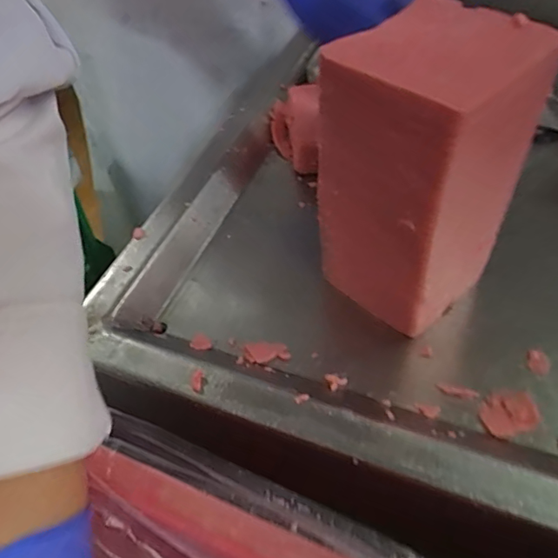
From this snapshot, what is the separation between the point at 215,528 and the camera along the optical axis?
209mm

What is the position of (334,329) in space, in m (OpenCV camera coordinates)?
(0.041, 0.038, 0.387)

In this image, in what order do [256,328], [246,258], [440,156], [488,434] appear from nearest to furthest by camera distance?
[440,156], [488,434], [256,328], [246,258]

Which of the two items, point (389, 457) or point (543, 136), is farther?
point (543, 136)

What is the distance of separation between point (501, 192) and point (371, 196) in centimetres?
9.6

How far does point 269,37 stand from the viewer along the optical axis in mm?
640

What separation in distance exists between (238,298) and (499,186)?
8.10 inches

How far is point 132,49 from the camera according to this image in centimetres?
63.0

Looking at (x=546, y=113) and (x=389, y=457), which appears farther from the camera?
(x=546, y=113)

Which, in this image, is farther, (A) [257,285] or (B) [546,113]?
(B) [546,113]

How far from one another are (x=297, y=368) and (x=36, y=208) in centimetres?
21.6

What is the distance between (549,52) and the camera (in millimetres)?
257

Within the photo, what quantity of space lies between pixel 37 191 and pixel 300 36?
495mm

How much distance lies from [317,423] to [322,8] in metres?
0.32

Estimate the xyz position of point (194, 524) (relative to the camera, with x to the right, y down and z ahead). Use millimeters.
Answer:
(-34, 99, 211)

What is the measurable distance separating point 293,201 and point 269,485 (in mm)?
312

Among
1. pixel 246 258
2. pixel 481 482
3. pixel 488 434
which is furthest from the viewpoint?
pixel 246 258

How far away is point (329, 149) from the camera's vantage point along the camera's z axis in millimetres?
304

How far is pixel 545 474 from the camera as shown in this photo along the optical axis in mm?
289

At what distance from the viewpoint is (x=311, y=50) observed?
595 mm

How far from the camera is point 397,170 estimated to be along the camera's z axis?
0.884 ft

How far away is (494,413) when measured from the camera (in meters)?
0.33

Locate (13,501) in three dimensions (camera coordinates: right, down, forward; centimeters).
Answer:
(-8.6, 7.2, 17.0)
